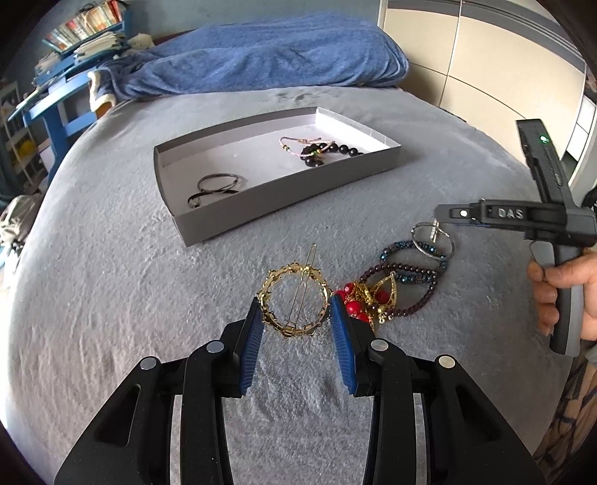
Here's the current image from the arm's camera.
Question: depth of the open grey tray at pixel (284, 187)
In cm, please. Tell me briefly.
Answer: It's about 20.0 cm away.

Question: the blue blanket at pixel (261, 56) vs the spot at (466, 238), which is further away
Tell me briefly.
Answer: The blue blanket at pixel (261, 56), by depth.

Question: Verify: the spot at (337, 108) has smaller depth from the camera than the grey bed cover at pixel (112, 299).
Answer: no

Question: Who's closer to the camera, the spot at (276, 235) or the spot at (281, 320)? Tell me briefly.
Answer: The spot at (281, 320) is nearer the lens.

